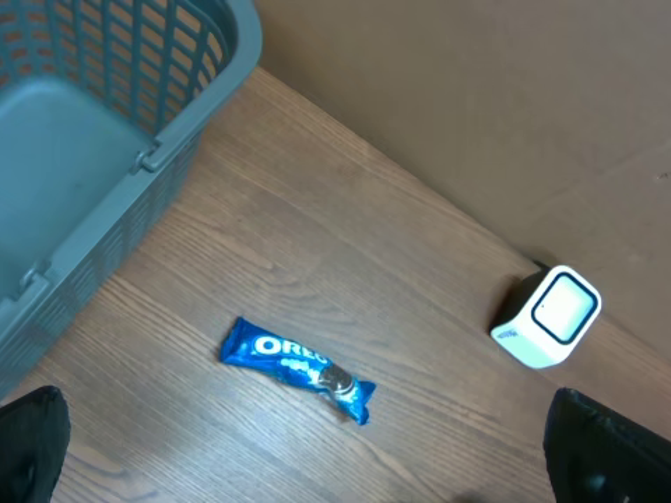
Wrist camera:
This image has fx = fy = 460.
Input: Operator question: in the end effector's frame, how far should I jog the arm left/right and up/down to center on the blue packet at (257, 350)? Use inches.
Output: left 2.0; down 9.9
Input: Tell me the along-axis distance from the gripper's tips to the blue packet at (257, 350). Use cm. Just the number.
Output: 34.4
